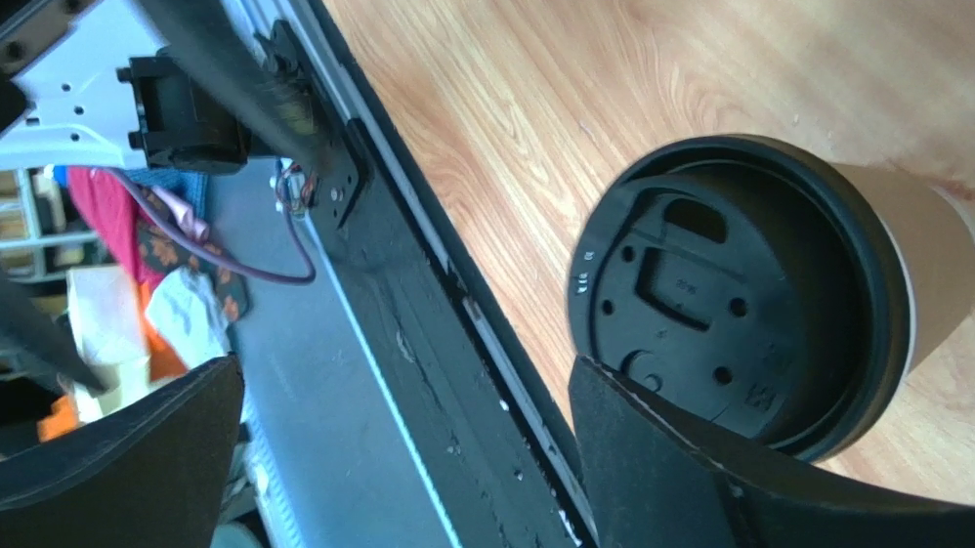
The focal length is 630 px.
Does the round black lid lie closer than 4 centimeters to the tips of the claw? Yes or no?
No.

